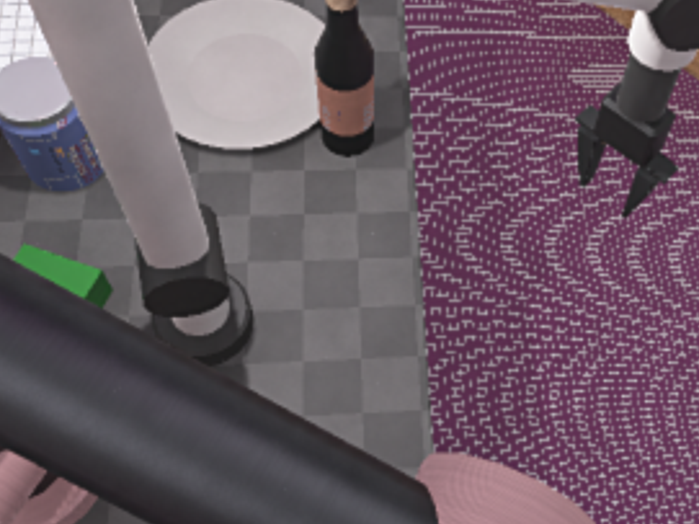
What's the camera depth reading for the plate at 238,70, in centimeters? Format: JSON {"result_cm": 110.4}
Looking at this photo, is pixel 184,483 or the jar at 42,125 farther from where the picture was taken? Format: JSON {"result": "jar at 42,125"}
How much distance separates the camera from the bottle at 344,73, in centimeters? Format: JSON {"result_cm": 92.5}
